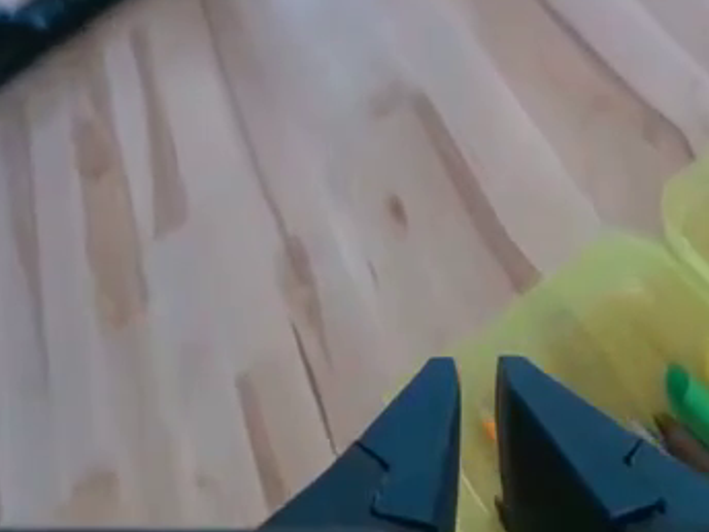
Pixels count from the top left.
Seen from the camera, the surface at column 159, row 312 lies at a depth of 44.2 cm.
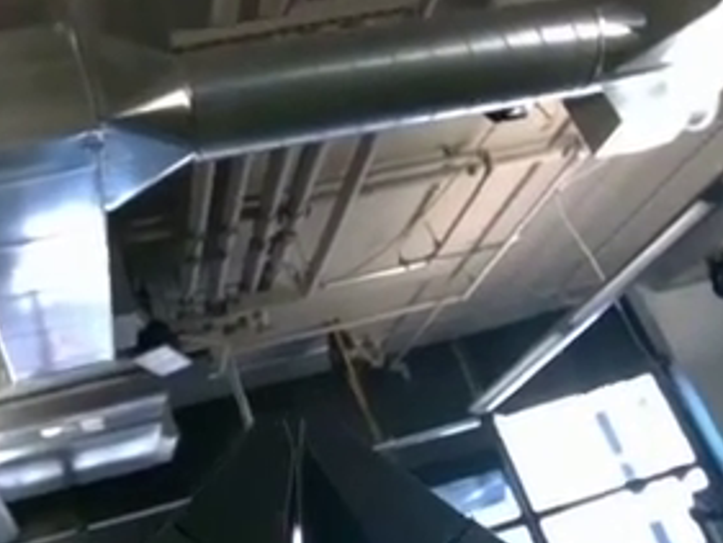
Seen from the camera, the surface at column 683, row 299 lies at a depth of 575.3 cm.
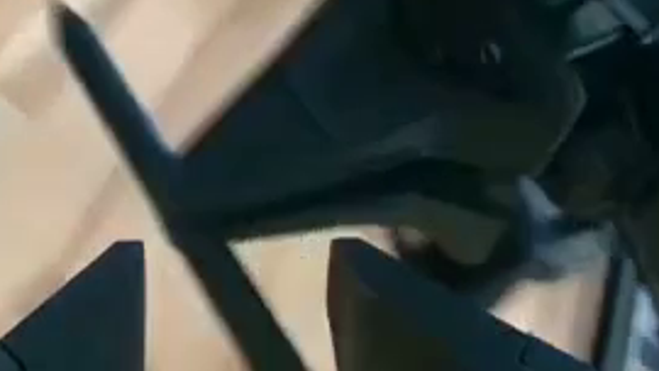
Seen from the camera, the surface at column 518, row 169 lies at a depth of 16.3 cm.
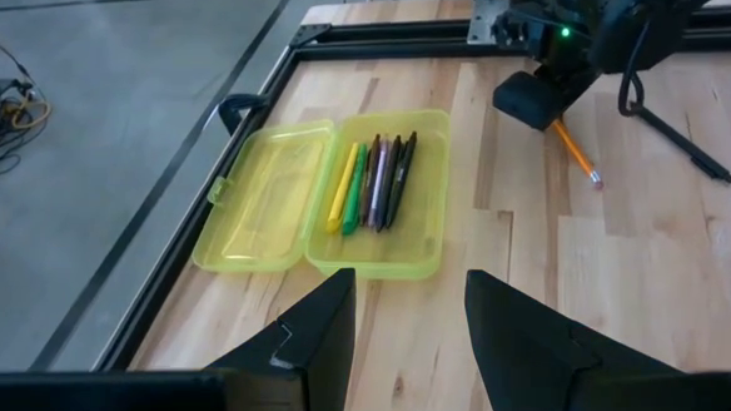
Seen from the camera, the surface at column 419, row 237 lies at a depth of 43.2 cm.
